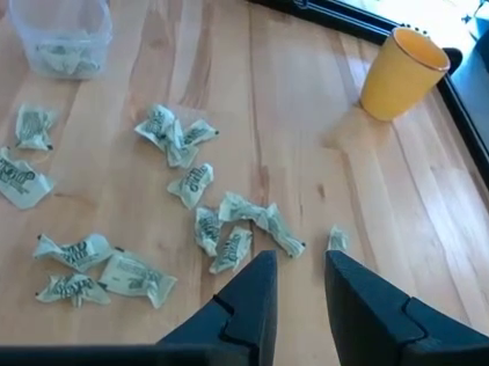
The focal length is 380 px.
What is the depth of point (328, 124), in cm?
48.9
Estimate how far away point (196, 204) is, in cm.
34.1
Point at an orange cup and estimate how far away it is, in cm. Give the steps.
Location: (410, 64)
Endpoints: (377, 57), (423, 95)
Apparent span = √((423 - 377)² + (95 - 57)²) = 60 px
Actual span ≈ 7.9 cm
Distance = focal length × actual span / apparent span = 380 × 7.9 / 60 = 50.0 cm
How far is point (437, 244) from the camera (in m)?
0.431
